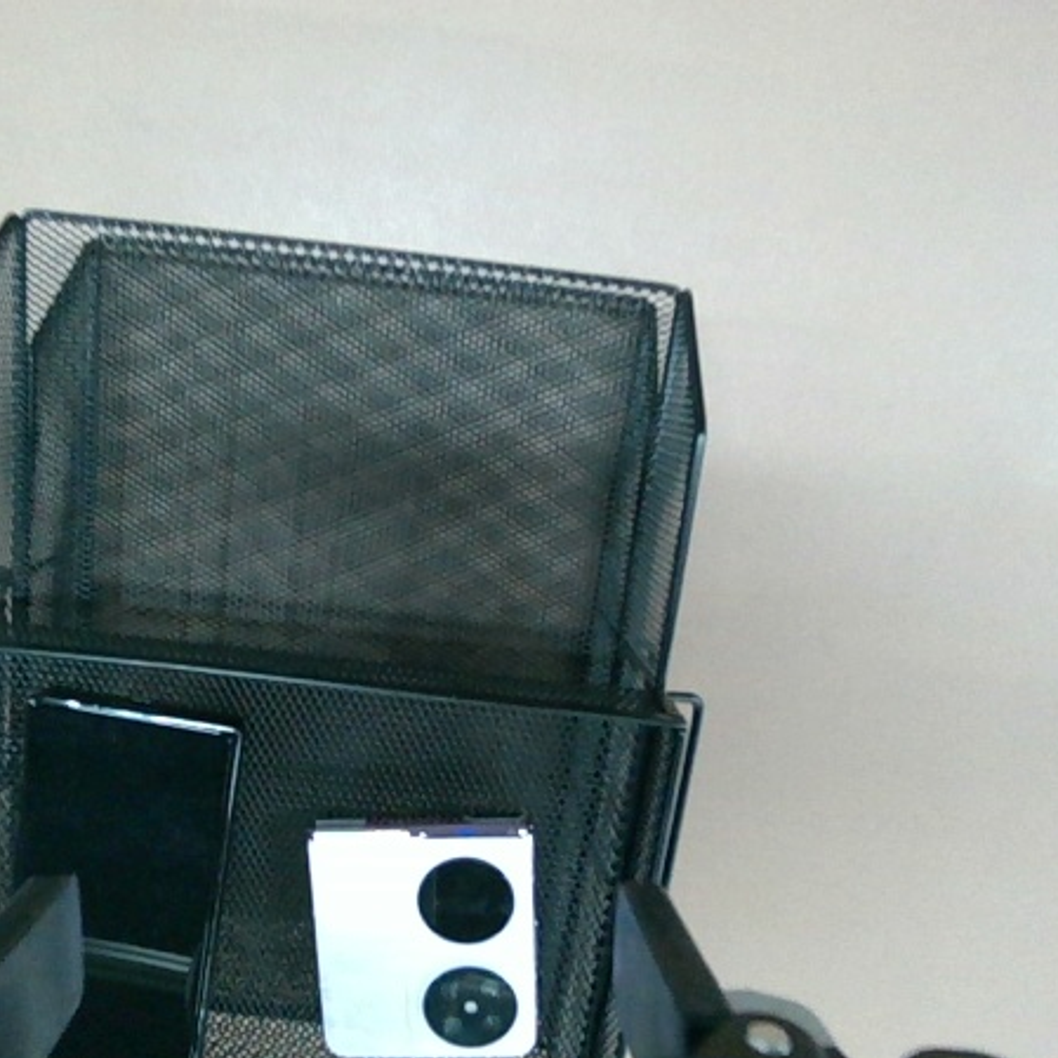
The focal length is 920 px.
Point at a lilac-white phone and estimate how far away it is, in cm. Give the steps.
Position in the image: (425, 939)
Edge pixels: (313, 942), (534, 939)
Size in the image = √((534 - 313)² + (942 - 939)²) = 221 px
Actual size ≈ 7.4 cm
Depth = focal length × actual size / size in the image = 920 × 7.4 / 221 = 30.8 cm
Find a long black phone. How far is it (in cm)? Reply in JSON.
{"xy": [126, 858], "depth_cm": 30.2}
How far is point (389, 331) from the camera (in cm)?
39.6
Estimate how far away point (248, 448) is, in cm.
40.8
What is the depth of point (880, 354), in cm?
39.8
